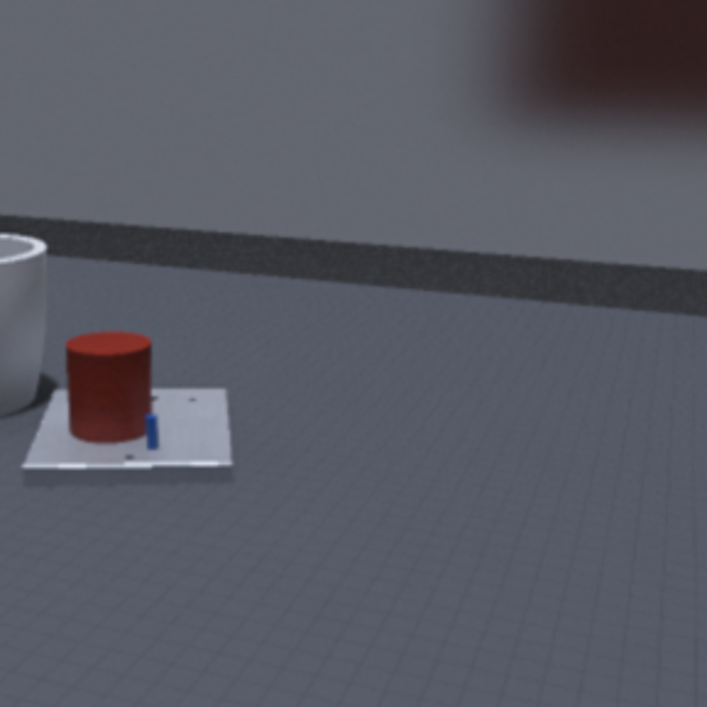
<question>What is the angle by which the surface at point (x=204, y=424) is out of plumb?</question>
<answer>90 degrees</answer>
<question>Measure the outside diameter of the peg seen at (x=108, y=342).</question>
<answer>3.5 cm</answer>
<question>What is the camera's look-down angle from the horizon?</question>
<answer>16 degrees</answer>
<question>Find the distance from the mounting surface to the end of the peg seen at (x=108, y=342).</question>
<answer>3.8 cm</answer>
